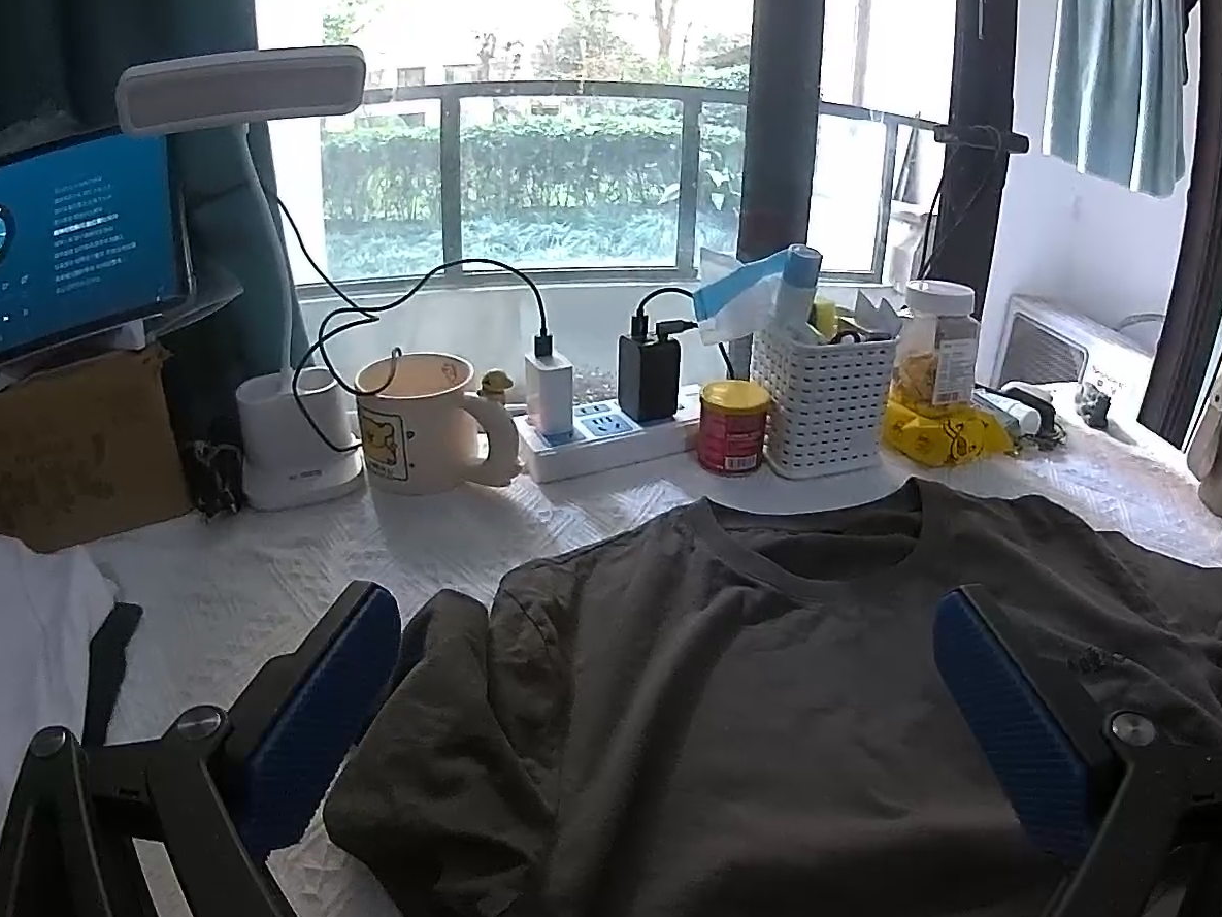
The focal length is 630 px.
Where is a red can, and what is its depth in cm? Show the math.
Position in the image: (733, 426)
Endpoints: (728, 474), (737, 380)
Apparent span = sqrt((737 - 728)^2 + (474 - 380)^2) = 94 px
True span: about 7.6 cm
Distance = focal length * true span / apparent span = 630 * 7.6 / 94 = 50.9 cm
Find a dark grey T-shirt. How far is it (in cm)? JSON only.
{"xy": [736, 739], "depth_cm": 27.0}
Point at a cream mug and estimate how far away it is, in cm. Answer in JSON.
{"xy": [422, 424], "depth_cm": 43.5}
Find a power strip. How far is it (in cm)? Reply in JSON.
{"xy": [602, 434], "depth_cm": 50.7}
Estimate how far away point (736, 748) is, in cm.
26.6
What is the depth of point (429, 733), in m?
0.211
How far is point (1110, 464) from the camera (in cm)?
51.6
